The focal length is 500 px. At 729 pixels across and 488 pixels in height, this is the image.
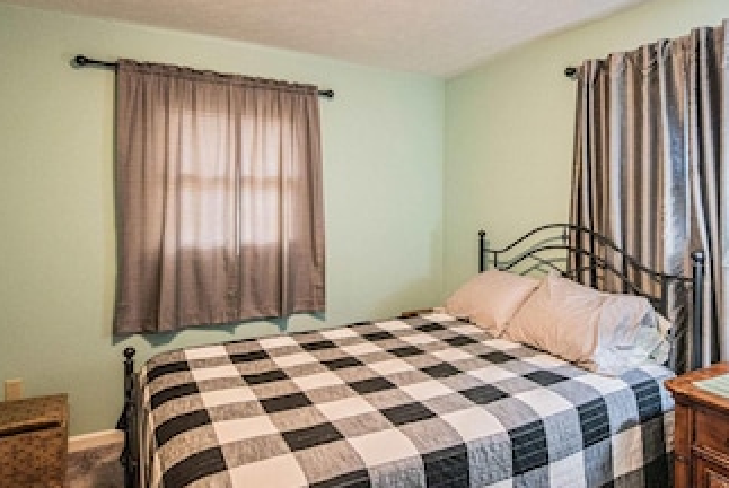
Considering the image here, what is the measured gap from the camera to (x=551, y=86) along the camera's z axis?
9.59 feet

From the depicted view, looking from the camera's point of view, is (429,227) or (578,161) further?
(429,227)

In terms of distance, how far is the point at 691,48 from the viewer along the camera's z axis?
2.06 meters

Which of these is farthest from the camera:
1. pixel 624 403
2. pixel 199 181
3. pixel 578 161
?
pixel 199 181

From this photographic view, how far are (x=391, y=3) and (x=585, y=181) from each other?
4.68 ft

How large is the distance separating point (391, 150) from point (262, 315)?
4.97 feet

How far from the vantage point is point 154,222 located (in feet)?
10.1

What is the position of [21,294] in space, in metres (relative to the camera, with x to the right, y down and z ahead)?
(-1.79, 0.25, 2.93)

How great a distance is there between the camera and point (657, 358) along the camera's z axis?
2.11 metres

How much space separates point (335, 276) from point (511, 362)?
1.75 metres

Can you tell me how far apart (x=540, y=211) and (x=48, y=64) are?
9.63ft

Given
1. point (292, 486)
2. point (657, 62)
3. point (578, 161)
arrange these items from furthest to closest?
point (578, 161) → point (657, 62) → point (292, 486)

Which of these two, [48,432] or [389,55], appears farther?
[389,55]

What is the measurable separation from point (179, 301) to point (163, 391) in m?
1.25

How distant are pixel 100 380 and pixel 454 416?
228 centimetres

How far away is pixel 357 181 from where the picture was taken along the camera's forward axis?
3678mm

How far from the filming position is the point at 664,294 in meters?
2.25

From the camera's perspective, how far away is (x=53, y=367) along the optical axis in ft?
9.84

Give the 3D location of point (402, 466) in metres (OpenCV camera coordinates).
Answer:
(0.13, 0.63, 1.47)

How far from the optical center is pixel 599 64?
2.53 metres

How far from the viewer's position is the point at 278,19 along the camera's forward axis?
2782 mm

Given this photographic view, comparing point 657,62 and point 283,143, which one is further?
point 283,143

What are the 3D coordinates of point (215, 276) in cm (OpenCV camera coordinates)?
(-88, 18, 324)
